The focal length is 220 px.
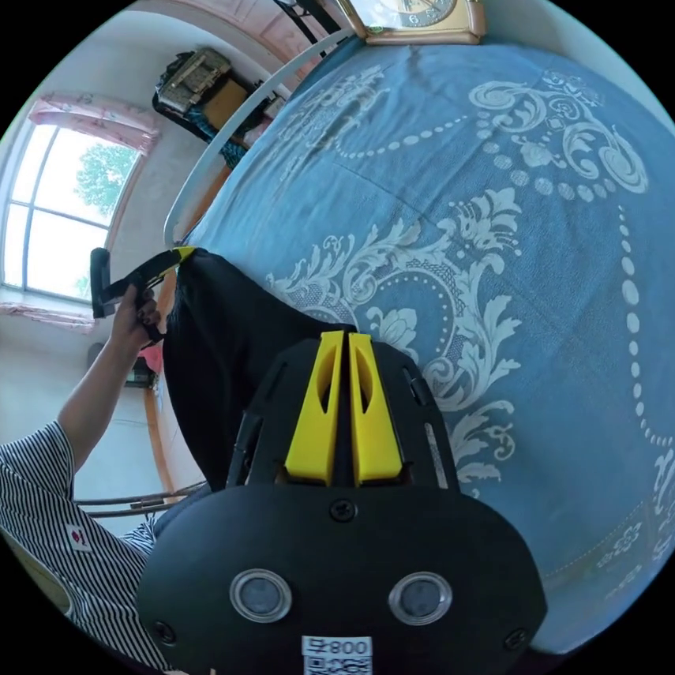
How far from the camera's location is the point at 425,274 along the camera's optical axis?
0.819 feet

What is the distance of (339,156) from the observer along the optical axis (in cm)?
35.9

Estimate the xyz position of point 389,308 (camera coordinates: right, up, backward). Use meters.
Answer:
(0.065, 0.037, -0.271)

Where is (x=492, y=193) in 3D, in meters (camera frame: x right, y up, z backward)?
(0.194, 0.184, -0.202)

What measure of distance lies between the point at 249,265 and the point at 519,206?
19.81 inches

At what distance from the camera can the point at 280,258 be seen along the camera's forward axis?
407mm

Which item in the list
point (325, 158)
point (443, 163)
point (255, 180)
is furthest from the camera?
point (255, 180)

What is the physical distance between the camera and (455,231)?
23.0 centimetres

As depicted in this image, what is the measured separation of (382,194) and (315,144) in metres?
0.292

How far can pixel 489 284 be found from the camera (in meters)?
0.204

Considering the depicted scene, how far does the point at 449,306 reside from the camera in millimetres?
229

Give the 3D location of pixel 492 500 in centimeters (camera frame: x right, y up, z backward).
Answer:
(17.0, -18.0, -16.7)

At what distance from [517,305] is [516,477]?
0.605 ft

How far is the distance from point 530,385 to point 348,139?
527mm

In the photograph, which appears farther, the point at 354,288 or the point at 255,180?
the point at 255,180

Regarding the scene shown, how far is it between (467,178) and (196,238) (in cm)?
90.0

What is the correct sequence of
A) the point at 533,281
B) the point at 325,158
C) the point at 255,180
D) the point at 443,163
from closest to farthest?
the point at 533,281 → the point at 443,163 → the point at 325,158 → the point at 255,180

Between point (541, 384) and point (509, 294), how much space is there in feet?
0.330

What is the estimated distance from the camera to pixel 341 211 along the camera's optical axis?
33.7 cm

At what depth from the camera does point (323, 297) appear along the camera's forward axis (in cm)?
33.4

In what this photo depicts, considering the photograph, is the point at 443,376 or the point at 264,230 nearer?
the point at 443,376

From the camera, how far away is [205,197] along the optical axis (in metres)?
2.853

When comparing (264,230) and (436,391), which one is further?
(264,230)
